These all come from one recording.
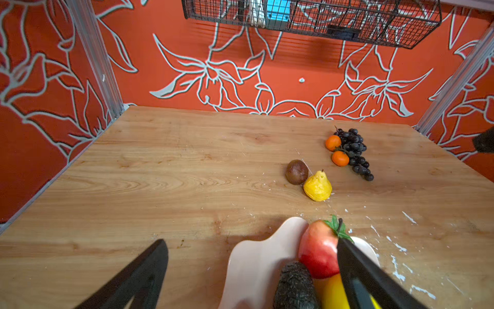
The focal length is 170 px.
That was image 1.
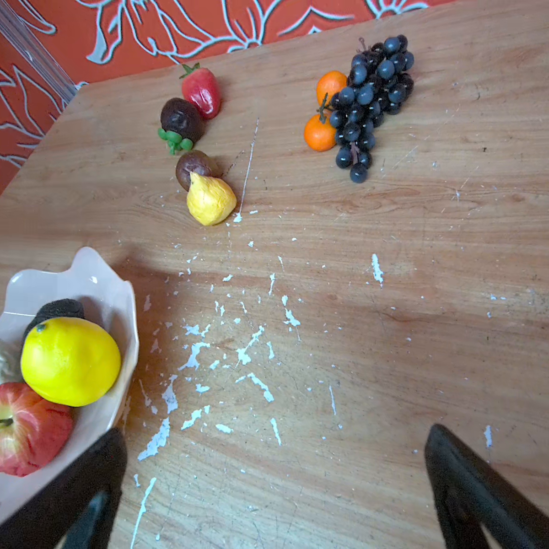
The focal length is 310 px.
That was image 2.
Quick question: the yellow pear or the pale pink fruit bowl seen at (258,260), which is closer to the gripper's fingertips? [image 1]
The pale pink fruit bowl
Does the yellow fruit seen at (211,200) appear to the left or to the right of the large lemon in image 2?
Right
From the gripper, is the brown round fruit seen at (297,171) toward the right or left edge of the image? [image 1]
Right
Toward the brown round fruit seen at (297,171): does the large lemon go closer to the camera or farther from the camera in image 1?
Farther
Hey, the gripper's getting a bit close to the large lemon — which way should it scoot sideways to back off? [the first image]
Left
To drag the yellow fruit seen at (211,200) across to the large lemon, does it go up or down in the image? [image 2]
Down
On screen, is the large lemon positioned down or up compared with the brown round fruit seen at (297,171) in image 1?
Down
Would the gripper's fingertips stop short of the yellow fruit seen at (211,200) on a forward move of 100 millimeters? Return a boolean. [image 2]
True
